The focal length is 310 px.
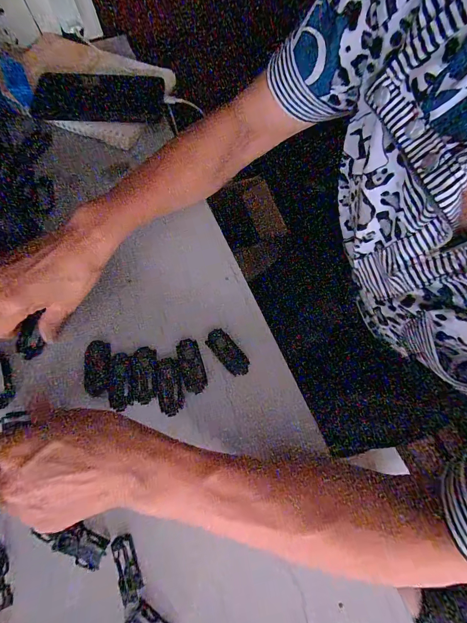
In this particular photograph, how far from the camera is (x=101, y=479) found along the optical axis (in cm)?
21.4

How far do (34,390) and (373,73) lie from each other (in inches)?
15.30

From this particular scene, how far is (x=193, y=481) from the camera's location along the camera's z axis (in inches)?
8.75

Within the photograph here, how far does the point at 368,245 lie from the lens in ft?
0.933

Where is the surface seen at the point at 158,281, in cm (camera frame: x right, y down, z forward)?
(-8.2, -3.6, 32.8)

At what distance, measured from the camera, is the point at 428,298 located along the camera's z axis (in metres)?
0.252

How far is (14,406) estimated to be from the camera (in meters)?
0.286

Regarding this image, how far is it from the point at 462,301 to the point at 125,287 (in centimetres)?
29.0

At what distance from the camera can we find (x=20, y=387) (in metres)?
0.290

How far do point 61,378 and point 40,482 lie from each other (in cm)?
10.6

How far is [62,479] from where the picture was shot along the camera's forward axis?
0.209 metres

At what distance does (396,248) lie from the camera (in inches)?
10.02

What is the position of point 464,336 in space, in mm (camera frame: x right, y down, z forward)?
(161, 15, 228)

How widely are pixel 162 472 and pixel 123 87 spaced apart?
1.478 ft

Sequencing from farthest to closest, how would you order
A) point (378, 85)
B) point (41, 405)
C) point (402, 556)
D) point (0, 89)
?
point (0, 89) → point (41, 405) → point (402, 556) → point (378, 85)

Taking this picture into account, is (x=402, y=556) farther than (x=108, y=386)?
No

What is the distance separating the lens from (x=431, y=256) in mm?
241

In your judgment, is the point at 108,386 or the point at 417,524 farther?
the point at 108,386

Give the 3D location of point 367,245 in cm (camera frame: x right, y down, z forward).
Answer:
(12.2, -6.4, 28.5)

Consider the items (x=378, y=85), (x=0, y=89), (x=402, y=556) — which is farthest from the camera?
(x=0, y=89)

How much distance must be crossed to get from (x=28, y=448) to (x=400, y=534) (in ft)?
0.811

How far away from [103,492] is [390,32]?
0.355 metres

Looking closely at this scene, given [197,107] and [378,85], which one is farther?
[197,107]
